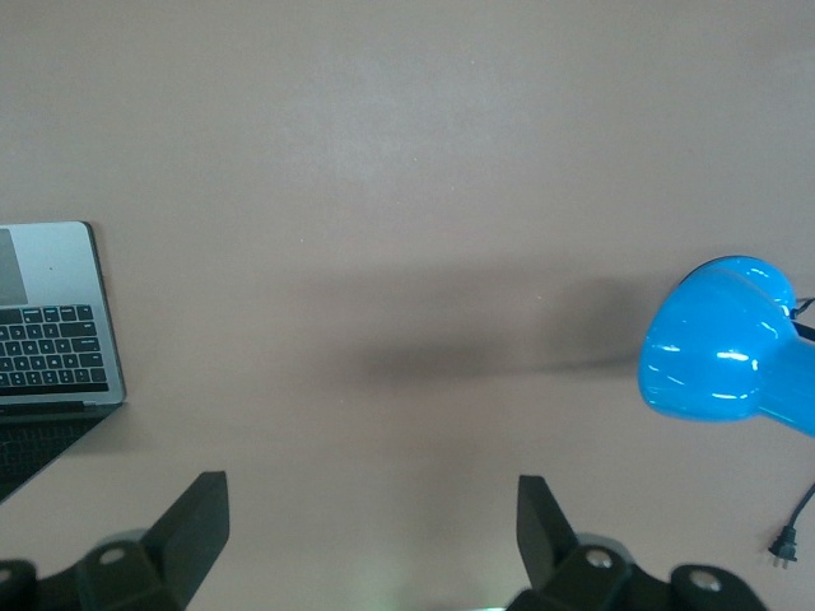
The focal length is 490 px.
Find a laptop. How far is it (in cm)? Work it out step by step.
Pixel: (60, 369)
Edges: (62, 223), (62, 451)
Apparent size = 451 − 223 = 228 px
Actual size ≈ 23.8 cm
Distance = focal length × actual size ÷ apparent size = 490 × 23.8 ÷ 228 = 51.1 cm
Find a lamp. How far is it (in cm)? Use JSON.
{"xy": [726, 355], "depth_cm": 30.9}
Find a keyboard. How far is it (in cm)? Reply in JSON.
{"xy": [49, 344], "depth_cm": 55.6}
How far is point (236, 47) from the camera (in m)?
0.490
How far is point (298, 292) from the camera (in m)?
0.549
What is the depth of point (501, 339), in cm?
56.2
